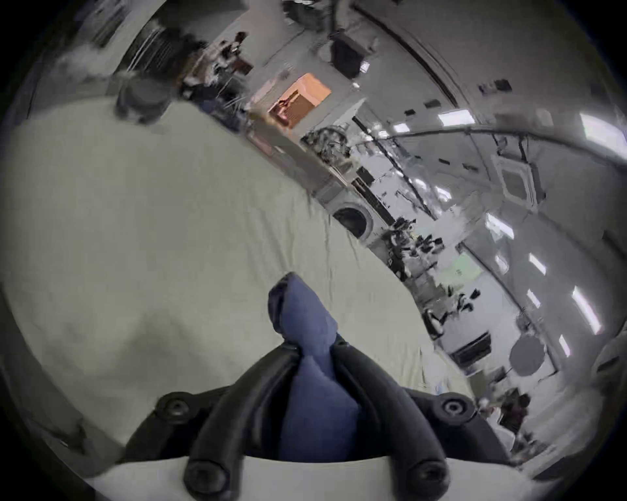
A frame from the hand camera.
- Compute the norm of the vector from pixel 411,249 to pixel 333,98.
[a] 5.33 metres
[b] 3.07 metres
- a
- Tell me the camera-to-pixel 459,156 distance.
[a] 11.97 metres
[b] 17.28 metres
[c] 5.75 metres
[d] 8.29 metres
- c
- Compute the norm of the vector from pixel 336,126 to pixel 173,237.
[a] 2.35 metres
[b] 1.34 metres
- b
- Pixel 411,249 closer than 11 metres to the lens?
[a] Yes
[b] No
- a
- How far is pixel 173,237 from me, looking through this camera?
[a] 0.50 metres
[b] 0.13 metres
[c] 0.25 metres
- c
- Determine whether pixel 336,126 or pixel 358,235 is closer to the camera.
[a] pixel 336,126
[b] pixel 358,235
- a
